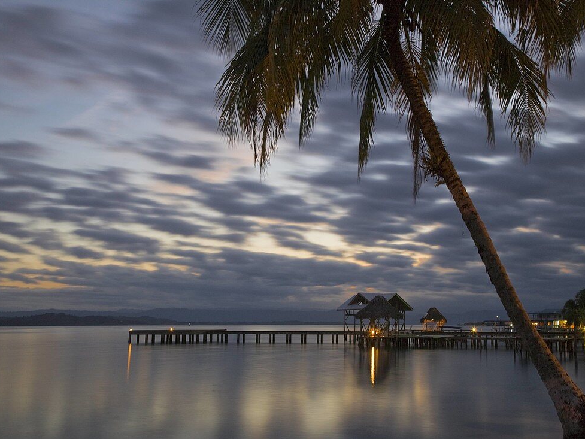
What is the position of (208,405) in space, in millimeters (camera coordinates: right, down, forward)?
(-2402, 5285, 17219)

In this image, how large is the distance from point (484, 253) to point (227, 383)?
17014 mm

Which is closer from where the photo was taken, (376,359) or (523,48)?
(523,48)

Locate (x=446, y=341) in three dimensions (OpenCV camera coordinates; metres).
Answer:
(13.26, 10.53, 51.73)

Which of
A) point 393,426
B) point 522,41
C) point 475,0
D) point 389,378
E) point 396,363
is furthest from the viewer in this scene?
point 396,363

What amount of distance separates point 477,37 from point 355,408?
452 inches

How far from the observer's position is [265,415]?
15.3 m

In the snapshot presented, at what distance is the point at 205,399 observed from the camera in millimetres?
18333

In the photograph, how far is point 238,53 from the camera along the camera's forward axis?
9.00 meters

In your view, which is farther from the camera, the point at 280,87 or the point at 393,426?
the point at 393,426

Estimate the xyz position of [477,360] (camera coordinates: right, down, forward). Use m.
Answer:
(10.55, 8.05, 34.19)

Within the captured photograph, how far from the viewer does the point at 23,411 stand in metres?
16.2

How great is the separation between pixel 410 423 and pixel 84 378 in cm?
1590

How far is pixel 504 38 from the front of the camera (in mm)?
9487

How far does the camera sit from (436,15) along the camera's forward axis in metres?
8.24

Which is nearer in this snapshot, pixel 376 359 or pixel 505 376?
pixel 505 376

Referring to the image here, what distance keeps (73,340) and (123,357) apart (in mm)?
36215

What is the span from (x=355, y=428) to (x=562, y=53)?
874 centimetres

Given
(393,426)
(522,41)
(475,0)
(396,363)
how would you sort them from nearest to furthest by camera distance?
(475,0) → (522,41) → (393,426) → (396,363)

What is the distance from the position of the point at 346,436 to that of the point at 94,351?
121 ft

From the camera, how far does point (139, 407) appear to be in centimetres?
1663

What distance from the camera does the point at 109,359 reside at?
35.7 metres

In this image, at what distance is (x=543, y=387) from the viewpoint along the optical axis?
2086cm
